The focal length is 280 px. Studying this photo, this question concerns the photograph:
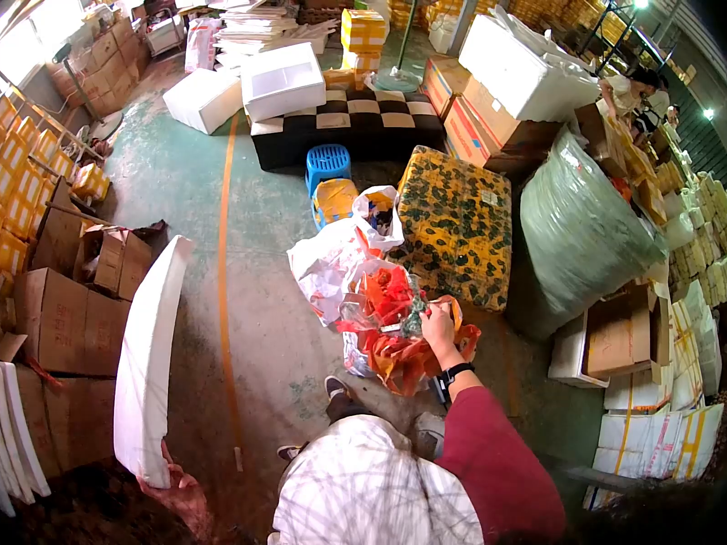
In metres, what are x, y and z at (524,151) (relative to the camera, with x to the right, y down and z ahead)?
(0.950, -0.697, 1.320)

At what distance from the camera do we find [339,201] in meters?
1.412

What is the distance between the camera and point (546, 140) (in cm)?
123.4

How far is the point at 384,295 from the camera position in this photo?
805 millimetres

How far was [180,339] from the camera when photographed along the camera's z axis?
4.315 ft

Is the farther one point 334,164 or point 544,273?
point 334,164

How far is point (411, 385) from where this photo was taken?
74.9cm

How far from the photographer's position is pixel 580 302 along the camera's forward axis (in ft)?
3.513

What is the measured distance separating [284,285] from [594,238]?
154.4cm

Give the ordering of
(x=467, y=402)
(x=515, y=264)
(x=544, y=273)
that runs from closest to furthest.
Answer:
1. (x=467, y=402)
2. (x=544, y=273)
3. (x=515, y=264)

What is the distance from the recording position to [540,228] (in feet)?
3.663

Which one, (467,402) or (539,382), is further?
(539,382)

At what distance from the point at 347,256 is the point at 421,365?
55.0cm

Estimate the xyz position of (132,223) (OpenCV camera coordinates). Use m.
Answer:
(-1.563, -0.325, 1.390)

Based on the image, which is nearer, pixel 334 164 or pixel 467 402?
pixel 467 402

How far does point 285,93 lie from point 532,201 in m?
1.410

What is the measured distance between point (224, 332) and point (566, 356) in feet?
6.882

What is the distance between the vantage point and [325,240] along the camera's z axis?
1.219 meters

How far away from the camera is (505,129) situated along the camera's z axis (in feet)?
3.912

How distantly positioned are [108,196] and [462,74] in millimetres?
2671

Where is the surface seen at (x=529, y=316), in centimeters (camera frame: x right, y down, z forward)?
(111.2, 29.7, 161.2)

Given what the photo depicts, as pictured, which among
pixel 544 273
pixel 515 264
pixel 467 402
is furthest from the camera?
pixel 515 264

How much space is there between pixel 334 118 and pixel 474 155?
828 mm
